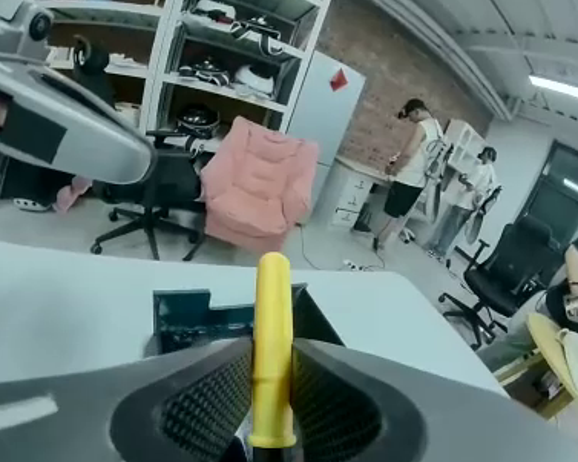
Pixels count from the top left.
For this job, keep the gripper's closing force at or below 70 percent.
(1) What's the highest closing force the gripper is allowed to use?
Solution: The gripper may use at most 70 percent closing force.
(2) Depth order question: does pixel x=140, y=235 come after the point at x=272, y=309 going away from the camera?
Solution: Yes.
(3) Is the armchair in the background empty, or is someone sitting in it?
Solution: The armchair is empty.
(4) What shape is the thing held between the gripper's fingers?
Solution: It is long and slender, like a rod with a rounded top end.
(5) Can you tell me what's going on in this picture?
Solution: A gripper holds a yellow object above a dark container on a white table, in a workshop-like room with a pink armchair, black office chairs, loaded shelves and people in the background.
